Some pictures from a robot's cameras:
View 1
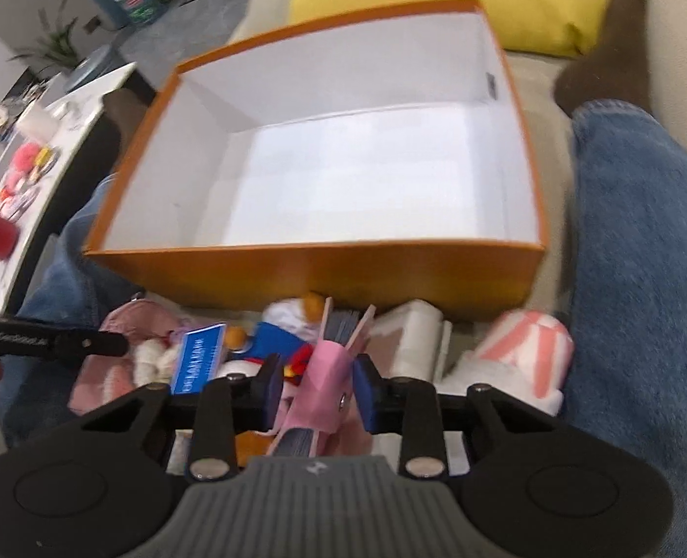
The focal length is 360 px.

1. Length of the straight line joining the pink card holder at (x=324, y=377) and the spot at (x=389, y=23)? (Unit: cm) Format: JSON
{"estimate_cm": 26.8}
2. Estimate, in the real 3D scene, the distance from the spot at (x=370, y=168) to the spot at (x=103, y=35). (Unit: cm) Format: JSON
{"estimate_cm": 287.5}
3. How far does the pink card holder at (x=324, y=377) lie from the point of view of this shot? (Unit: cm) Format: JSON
{"estimate_cm": 13.0}
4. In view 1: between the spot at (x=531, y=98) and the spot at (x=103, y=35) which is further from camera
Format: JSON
{"estimate": "spot at (x=103, y=35)"}
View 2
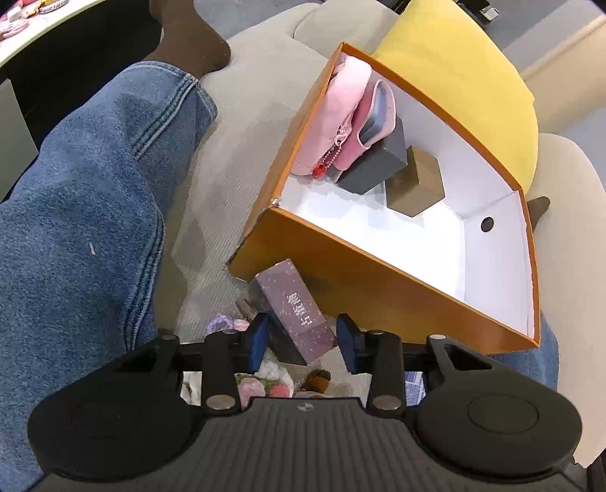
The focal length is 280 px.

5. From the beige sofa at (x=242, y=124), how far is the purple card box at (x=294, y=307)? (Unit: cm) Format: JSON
{"estimate_cm": 24.1}
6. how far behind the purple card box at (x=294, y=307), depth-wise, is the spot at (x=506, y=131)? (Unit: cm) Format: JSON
{"estimate_cm": 24.6}
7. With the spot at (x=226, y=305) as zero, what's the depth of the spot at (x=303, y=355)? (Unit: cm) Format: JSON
{"estimate_cm": -9.0}
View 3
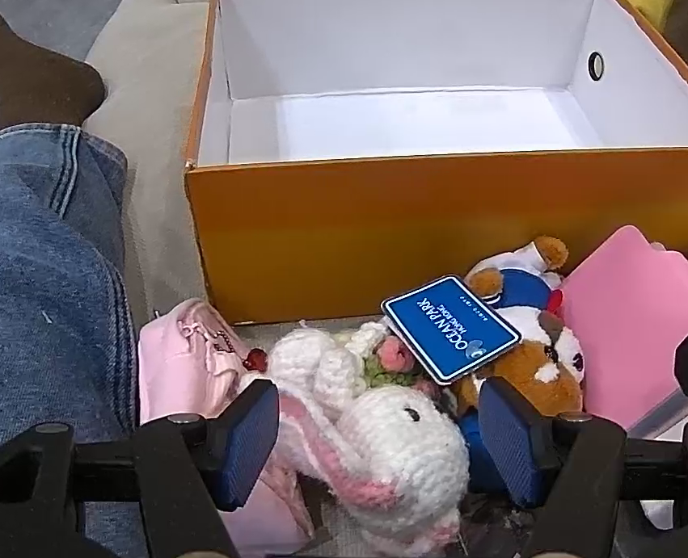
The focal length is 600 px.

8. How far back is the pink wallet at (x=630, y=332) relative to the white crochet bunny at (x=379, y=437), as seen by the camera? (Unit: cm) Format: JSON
{"estimate_cm": 4.2}
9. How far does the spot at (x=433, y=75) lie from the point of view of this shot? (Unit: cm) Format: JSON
{"estimate_cm": 45.6}
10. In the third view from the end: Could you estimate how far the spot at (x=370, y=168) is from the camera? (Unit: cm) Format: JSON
{"estimate_cm": 31.5}
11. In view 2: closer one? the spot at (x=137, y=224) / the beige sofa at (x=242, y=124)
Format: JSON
{"estimate": "spot at (x=137, y=224)"}
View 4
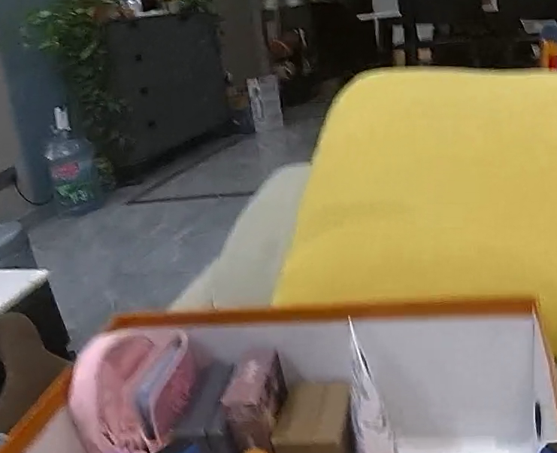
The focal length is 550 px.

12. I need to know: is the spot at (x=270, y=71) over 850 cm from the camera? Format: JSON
{"estimate": false}
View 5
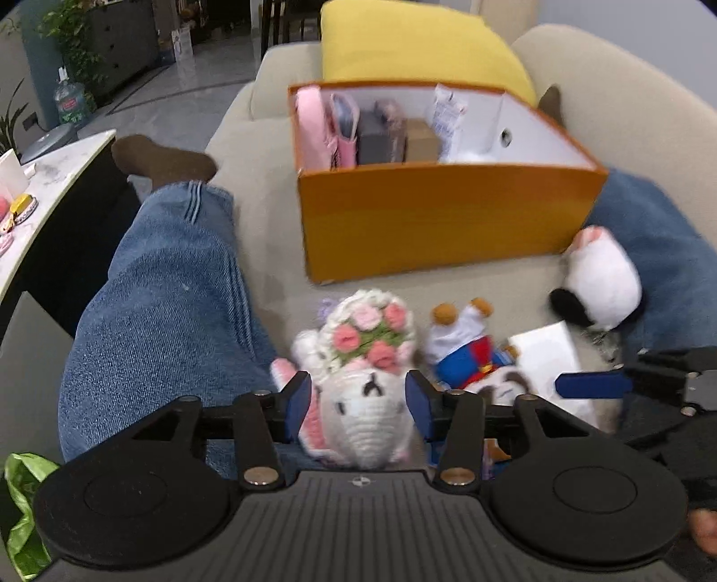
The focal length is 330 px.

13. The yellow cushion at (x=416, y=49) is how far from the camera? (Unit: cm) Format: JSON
{"estimate_cm": 45.5}
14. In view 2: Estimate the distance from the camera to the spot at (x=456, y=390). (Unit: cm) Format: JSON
{"estimate_cm": 5.9}
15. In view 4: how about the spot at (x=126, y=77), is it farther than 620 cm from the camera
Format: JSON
{"estimate": false}
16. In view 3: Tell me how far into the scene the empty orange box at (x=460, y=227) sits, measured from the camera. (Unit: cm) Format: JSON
{"estimate_cm": 28.6}
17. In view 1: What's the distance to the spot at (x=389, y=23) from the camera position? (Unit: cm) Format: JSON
{"estimate_cm": 24.0}
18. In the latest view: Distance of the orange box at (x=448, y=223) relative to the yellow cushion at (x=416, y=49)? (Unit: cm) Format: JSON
{"estimate_cm": 42.9}
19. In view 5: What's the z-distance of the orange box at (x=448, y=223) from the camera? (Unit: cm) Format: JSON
{"estimate_cm": 25.0}
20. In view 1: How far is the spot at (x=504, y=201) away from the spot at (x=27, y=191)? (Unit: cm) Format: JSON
{"estimate_cm": 90.8}
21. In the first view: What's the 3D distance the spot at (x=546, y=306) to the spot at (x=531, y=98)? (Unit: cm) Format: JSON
{"estimate_cm": 22.2}
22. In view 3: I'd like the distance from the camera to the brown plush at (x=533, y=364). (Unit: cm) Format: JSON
{"estimate_cm": 22.8}
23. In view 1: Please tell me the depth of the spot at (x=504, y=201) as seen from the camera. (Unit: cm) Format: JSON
{"estimate_cm": 26.0}
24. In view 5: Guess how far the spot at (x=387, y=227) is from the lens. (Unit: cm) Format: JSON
{"estimate_cm": 24.2}
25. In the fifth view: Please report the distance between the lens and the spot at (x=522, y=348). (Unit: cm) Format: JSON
{"estimate_cm": 25.8}
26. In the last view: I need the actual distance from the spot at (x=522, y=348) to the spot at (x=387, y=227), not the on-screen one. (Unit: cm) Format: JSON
{"estimate_cm": 15.1}
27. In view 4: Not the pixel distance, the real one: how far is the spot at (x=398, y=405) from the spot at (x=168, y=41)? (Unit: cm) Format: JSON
{"estimate_cm": 348.8}
